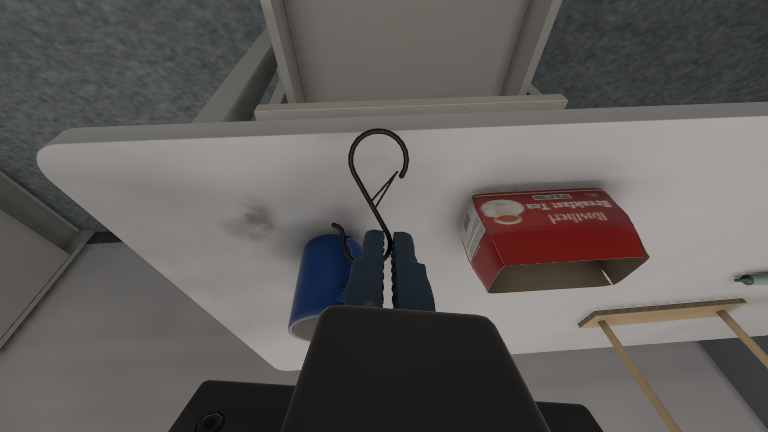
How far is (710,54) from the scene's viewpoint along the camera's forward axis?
36.21 inches

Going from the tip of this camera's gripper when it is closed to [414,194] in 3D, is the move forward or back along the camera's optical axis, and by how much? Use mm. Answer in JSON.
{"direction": "forward", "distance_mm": 103}

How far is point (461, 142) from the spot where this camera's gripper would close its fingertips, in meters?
0.12

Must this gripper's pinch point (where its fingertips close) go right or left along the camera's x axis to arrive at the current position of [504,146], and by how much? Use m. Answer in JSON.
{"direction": "right", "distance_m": 0.101}

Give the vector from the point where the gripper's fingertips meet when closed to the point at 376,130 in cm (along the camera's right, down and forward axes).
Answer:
(-0.6, -6.3, -1.9)

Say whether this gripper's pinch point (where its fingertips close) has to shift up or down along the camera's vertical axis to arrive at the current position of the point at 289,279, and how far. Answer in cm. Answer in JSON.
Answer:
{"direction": "down", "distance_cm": 7.1}

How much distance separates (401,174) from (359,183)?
0.96 inches

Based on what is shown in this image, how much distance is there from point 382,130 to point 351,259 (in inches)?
3.06

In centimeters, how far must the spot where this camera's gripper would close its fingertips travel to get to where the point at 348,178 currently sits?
10.3

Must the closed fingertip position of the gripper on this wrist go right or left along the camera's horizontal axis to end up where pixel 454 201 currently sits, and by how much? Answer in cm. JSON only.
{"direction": "right", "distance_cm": 7.0}

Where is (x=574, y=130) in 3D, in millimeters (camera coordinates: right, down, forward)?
(159, -71, 228)

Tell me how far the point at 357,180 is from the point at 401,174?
25 mm

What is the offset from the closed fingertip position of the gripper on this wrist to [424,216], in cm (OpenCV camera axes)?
(4.2, -1.6, 12.9)

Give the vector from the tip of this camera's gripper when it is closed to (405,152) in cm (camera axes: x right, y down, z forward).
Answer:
(1.0, -5.2, -1.7)

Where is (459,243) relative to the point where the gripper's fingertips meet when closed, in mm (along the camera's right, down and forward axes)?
(91, 17, 171)

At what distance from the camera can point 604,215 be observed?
253 mm

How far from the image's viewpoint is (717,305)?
1.763 feet

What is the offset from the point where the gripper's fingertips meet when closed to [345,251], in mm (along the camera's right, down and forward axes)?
(-26, 5, -2)

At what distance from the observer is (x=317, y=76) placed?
427mm

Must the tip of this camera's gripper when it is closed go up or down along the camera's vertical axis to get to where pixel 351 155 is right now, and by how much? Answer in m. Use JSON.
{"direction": "up", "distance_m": 0.051}
